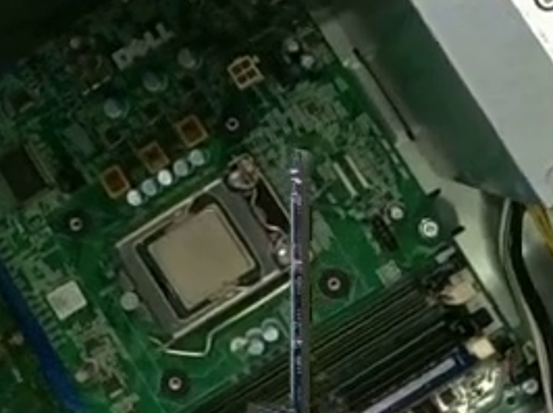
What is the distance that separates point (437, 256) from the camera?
33.1 centimetres

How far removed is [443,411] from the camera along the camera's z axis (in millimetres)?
331

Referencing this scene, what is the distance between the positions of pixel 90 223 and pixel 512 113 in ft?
0.643

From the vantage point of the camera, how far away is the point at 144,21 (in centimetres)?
32.5

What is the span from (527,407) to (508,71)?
7.83 inches

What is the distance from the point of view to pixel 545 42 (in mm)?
184

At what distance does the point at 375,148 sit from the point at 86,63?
0.119 m

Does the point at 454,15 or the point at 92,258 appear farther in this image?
the point at 92,258

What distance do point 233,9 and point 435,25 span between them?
0.154m

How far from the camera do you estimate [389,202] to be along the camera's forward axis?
0.329 metres

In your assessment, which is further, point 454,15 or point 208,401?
point 208,401

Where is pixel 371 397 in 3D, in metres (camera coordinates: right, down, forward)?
(0.036, 0.073, 0.328)

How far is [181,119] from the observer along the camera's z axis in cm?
32.5

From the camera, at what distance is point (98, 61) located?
0.325 m

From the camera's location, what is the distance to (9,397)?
288 mm

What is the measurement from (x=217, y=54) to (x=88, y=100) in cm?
5.5

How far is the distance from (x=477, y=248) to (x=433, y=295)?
0.029m

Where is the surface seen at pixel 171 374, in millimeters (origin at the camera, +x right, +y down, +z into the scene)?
(-42, 66, 337)

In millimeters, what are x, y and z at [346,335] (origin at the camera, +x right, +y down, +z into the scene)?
(27, 49, 330)

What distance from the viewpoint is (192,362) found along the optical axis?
0.336 meters
